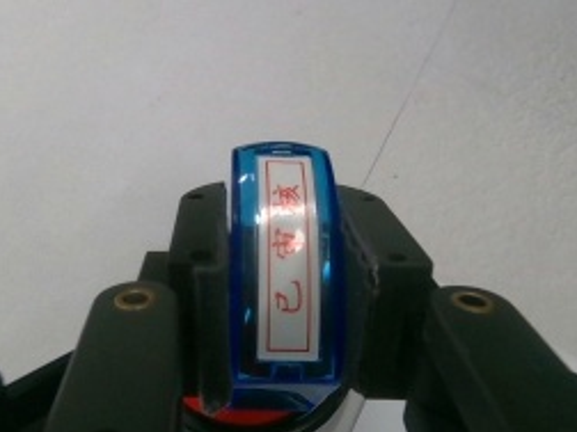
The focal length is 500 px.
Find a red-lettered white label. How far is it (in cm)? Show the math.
Location: (287, 328)
Endpoints: (288, 158), (288, 360)
Size in pixels = 360 - 158 = 202 px
Actual size: about 4.2 cm
Depth = focal length * actual size / size in pixels = 500 * 4.2 / 202 = 10.4 cm
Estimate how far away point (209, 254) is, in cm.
8.8
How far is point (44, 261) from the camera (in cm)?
16.4
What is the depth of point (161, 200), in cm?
17.7
